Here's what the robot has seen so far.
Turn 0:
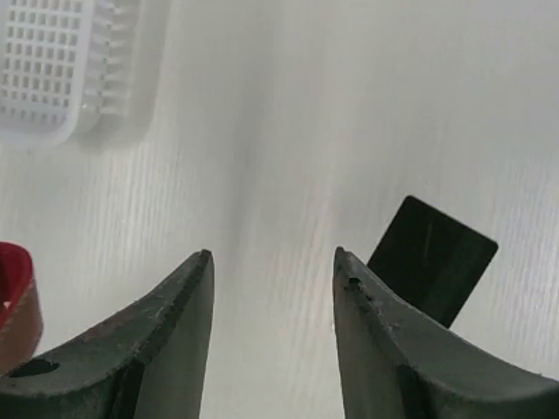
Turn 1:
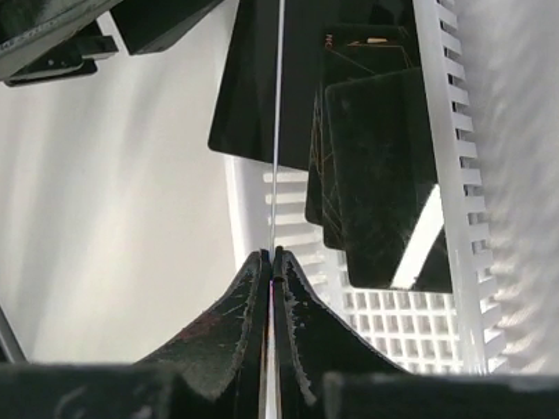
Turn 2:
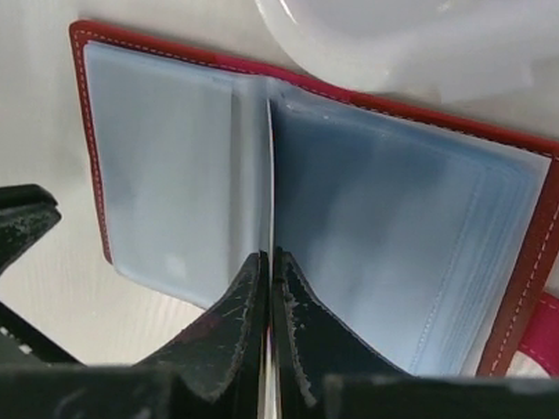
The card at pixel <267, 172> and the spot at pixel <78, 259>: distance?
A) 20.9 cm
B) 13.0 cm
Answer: B) 13.0 cm
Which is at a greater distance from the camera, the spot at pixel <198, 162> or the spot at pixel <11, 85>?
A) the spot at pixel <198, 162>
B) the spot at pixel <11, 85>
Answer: B) the spot at pixel <11, 85>
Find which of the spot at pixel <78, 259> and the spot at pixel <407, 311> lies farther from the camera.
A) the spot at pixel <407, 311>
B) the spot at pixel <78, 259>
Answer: B) the spot at pixel <78, 259>
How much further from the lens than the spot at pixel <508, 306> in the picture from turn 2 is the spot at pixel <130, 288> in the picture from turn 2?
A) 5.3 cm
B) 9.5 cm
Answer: B) 9.5 cm
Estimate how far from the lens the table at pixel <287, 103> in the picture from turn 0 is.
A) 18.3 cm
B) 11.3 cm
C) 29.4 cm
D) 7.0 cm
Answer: C) 29.4 cm
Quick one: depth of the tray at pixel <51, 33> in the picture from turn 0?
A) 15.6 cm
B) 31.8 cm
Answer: B) 31.8 cm
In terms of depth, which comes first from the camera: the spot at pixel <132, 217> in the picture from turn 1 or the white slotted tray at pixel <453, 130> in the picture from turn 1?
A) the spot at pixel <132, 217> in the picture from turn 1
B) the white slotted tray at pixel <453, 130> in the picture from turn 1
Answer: B) the white slotted tray at pixel <453, 130> in the picture from turn 1
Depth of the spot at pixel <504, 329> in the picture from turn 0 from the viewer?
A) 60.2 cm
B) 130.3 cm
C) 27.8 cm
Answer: C) 27.8 cm
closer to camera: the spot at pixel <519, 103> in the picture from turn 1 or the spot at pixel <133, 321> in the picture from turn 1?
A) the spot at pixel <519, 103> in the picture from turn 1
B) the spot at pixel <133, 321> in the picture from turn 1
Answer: A) the spot at pixel <519, 103> in the picture from turn 1
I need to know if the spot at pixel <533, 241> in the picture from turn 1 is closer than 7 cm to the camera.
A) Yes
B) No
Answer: B) No
